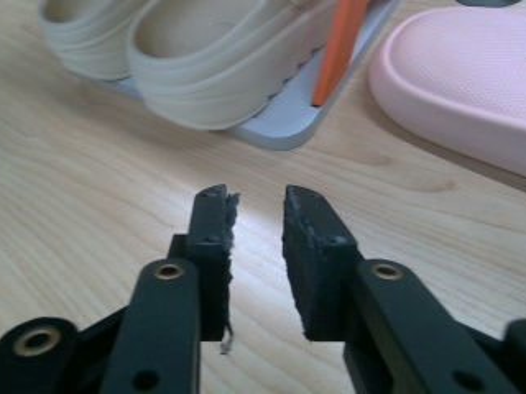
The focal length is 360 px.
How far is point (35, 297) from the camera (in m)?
0.21
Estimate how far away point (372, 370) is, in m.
0.07
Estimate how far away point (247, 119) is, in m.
0.22
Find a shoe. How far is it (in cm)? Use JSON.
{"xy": [217, 51], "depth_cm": 18.4}
